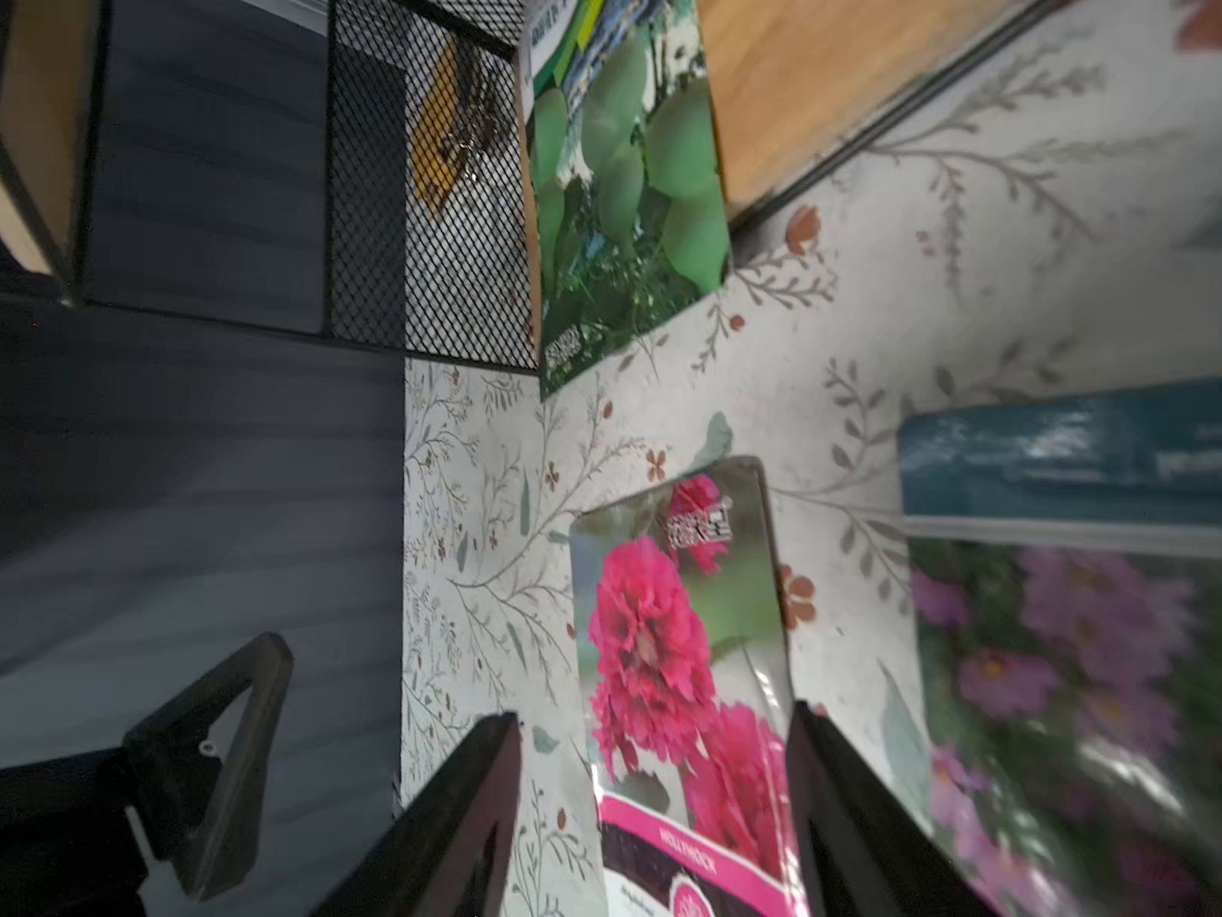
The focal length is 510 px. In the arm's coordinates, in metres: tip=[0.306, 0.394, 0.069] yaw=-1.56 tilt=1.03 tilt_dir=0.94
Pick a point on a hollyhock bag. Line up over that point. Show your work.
Hollyhock bag: pixel (677, 613)
Spot straight below the gripper: (837, 678)
Offset right in the picture ≈ -0.057 m
Offset up in the picture ≈ 0.006 m
Picture right, in the arm's axes = (cos(yaw), sin(yaw)) = (cos(-1.56), sin(-1.56)) = (0.011, -1.000)
Picture up, in the arm's axes = (-sin(yaw), cos(yaw)) = (1.000, 0.011)
Move = offset right × picture right + offset up × picture up = -0.057 × (0.011, -1.000) + 0.006 × (1.000, 0.011) = (0.005, 0.057) m
Goal = tip + move = (0.306, 0.394) + (0.005, 0.057) = (0.311, 0.451) m
Distance to move = √(0.005² + 0.057²) = 0.057 m
Lined up before the move (within 0.02 m)? 0.057 ≥ 0.02, so no
